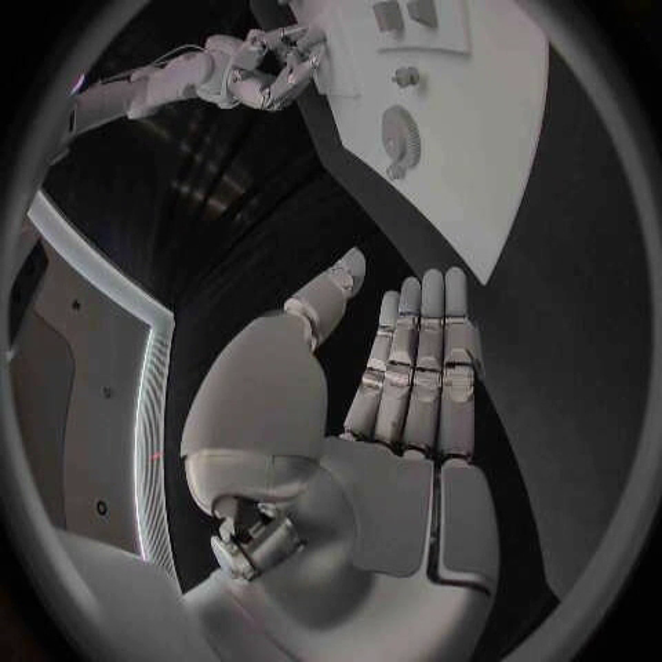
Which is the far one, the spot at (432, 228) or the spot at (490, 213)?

The spot at (432, 228)

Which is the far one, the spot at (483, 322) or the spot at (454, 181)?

The spot at (483, 322)

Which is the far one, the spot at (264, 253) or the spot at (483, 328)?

The spot at (264, 253)

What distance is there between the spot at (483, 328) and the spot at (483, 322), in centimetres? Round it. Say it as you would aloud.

One centimetre

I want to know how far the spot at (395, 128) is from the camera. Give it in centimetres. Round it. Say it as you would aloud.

Fifteen centimetres

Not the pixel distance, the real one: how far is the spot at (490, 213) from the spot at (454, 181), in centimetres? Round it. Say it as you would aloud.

Four centimetres

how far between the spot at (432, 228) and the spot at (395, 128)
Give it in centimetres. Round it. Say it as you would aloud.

Twelve centimetres

